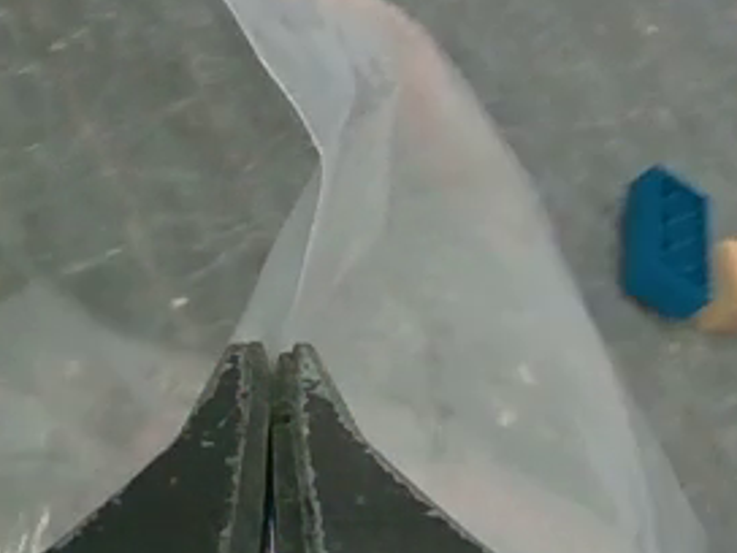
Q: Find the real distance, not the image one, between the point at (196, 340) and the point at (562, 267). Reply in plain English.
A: The point at (196, 340) and the point at (562, 267) sit about 18 cm from each other.
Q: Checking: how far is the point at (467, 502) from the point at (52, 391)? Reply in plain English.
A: Between the point at (467, 502) and the point at (52, 391), the distance is 14 cm.
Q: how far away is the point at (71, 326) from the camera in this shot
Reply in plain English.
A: The estimated depth of the point at (71, 326) from the camera is 34 cm.
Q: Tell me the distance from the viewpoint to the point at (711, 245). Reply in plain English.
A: From the viewpoint of this photo, the point at (711, 245) is 56 cm away.
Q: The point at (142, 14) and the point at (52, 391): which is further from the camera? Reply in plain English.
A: Between the point at (52, 391) and the point at (142, 14), the one that lies farther from the camera is the point at (142, 14).
